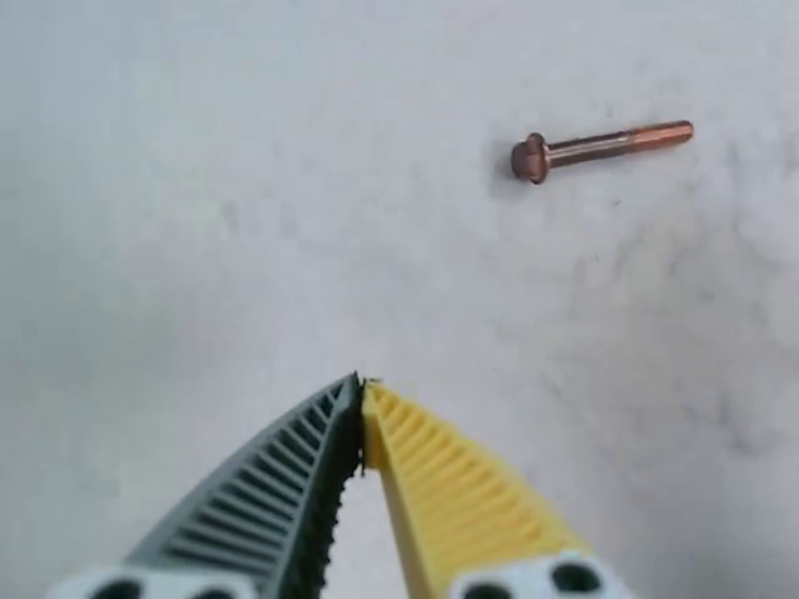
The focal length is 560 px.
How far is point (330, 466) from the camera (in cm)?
10.2
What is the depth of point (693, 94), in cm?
24.8
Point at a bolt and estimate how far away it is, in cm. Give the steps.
Pixel: (601, 145)
Opposite edges: (510, 165), (659, 123)
Span in pixels = sqrt((659 - 510)**2 + (165 - 123)**2) = 155 px
Real span ~ 6.7 cm
Distance from the camera = focal length * real span / span in pixels = 560 * 6.7 / 155 = 24.2 cm
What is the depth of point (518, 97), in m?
0.247
